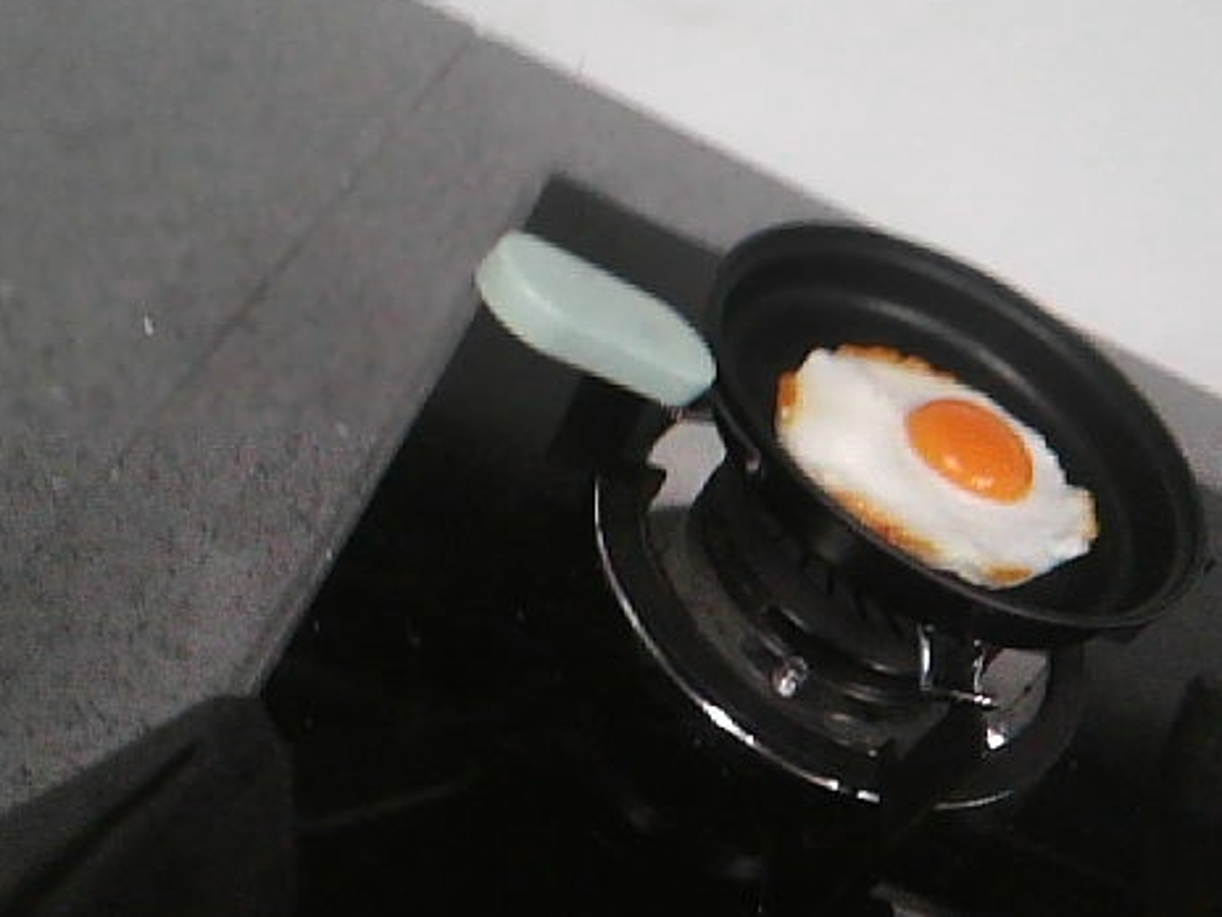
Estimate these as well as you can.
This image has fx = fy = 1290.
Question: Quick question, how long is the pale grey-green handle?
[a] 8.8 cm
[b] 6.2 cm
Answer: [b]

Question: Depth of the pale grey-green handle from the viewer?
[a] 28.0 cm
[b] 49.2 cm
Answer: [a]

